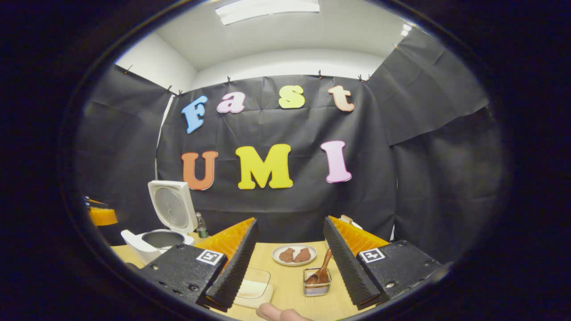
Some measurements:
> Does the small bottle at 201,226 lie farther from the camera than the spot at 268,80? (Y/N)
N
> Of the spot at 349,231 and the spot at 255,161, is the latter farther from the camera? (Y/N)
Y
> Work out how far the spot at 334,185 is from the camera's viewpoint. Write numbers in words.
eighty-seven centimetres
> Tell me: the spot at 370,219 or the spot at 180,186, which is nearer the camera?
the spot at 180,186
